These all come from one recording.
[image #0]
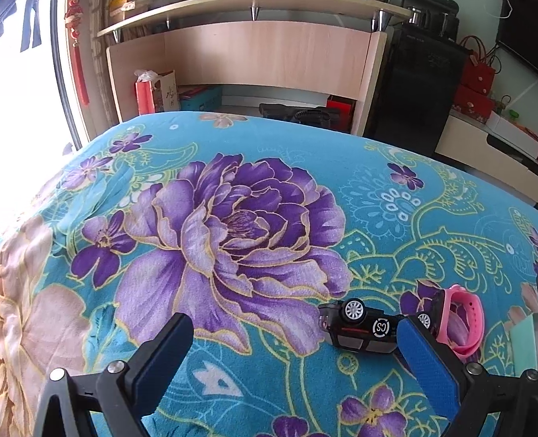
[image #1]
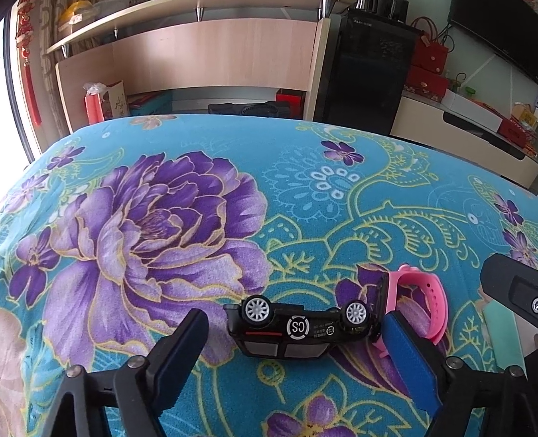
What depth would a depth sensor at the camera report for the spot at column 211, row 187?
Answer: 19.9 centimetres
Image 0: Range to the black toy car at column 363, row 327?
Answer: 11.0 centimetres
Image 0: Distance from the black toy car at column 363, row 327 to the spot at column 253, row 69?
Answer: 140.8 centimetres
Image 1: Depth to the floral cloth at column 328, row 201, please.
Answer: 18.9 centimetres
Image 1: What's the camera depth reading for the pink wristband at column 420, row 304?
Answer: 13.1 centimetres
